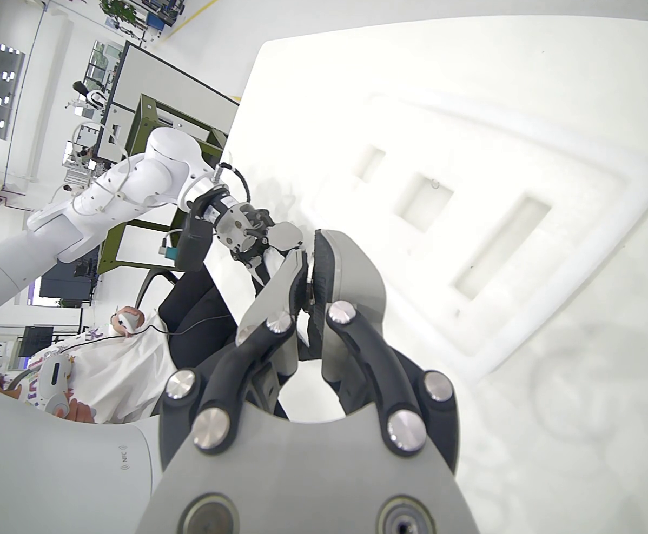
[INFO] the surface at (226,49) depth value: 256.7 cm
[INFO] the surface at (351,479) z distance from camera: 5.1 cm
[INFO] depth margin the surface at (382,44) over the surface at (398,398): 28.3 cm
